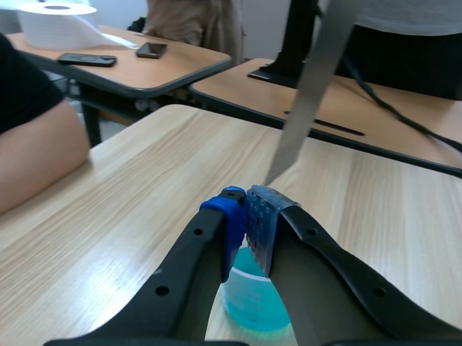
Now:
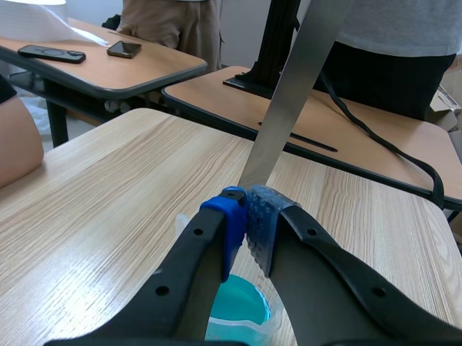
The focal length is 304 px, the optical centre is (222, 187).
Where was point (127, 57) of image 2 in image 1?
[154, 57]
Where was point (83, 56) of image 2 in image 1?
[114, 59]
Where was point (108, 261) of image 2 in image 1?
[155, 240]
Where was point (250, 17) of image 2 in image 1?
[271, 8]
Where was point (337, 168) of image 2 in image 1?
[364, 151]
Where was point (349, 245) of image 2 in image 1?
[378, 223]
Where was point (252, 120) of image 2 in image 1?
[278, 110]
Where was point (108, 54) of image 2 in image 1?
[137, 55]
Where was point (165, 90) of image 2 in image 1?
[192, 86]
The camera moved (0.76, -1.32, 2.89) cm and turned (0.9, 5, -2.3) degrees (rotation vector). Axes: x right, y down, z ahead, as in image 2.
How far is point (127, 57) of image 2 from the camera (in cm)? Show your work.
Same point in image 1: (154, 57)
Lens distortion: small
Without the rotation = (154, 57) rotated by (-0.9, -5, 2.3) degrees = (131, 57)
Disparity in x = 131 - 127 = 4 px, too small to triangulate
Depth by eye: about 91.2 cm
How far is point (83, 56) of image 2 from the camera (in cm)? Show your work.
Same point in image 1: (114, 59)
Lens distortion: small
Without the rotation = (114, 59) rotated by (-0.9, -5, 2.3) degrees = (89, 55)
Disparity in x = 89 - 83 = 6 px, too small to triangulate
Depth by eye: about 82.1 cm
